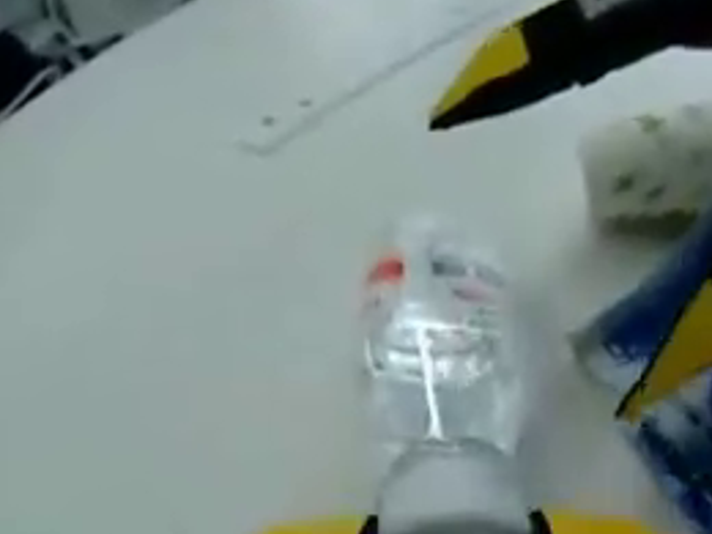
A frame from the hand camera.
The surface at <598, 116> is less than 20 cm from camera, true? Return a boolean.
false

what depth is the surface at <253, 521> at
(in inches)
8.7 in

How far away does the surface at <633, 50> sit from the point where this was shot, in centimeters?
16.7 cm

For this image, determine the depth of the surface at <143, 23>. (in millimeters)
2178 mm

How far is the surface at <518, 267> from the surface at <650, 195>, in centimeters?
7.3 cm

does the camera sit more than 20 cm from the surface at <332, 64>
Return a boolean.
true

